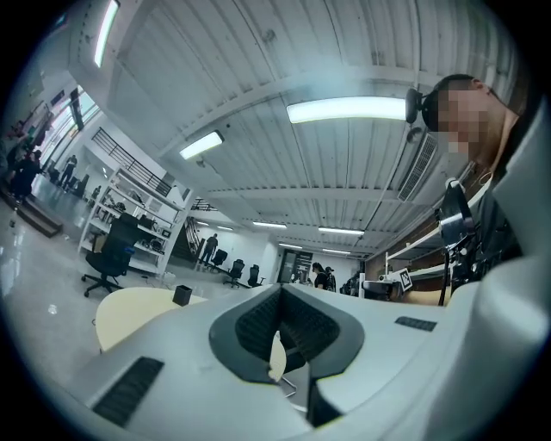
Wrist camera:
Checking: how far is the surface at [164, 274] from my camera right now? about 236.2 centimetres
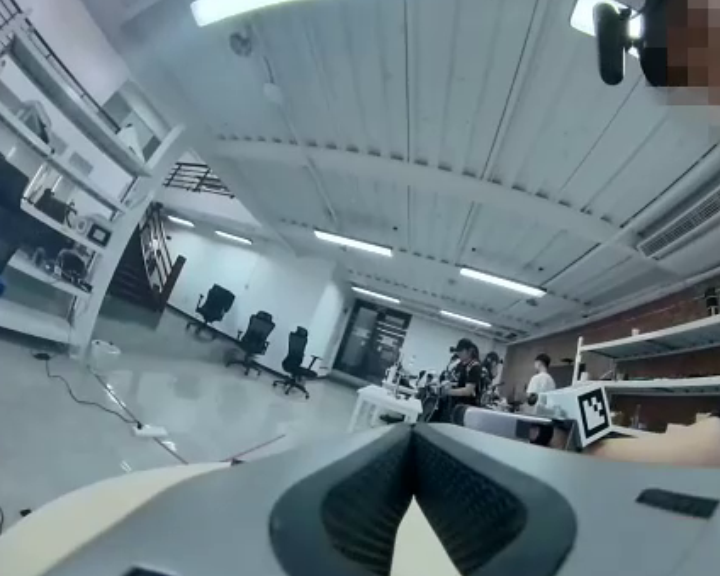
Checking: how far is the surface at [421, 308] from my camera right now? about 494.6 centimetres
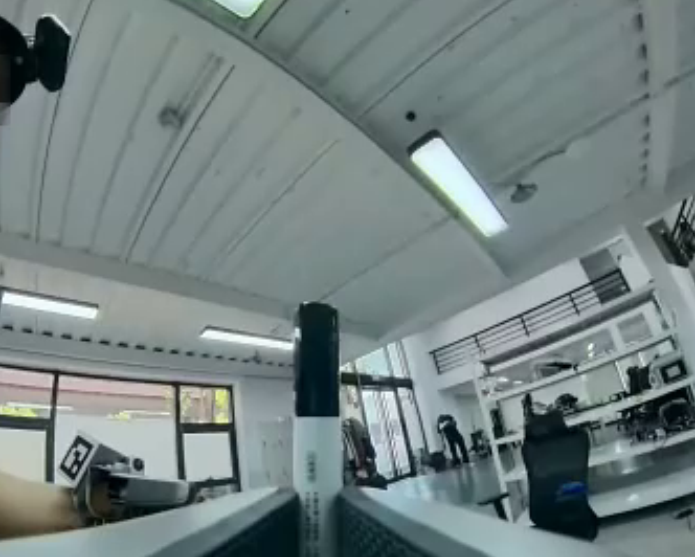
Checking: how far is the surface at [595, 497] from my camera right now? about 220.9 centimetres
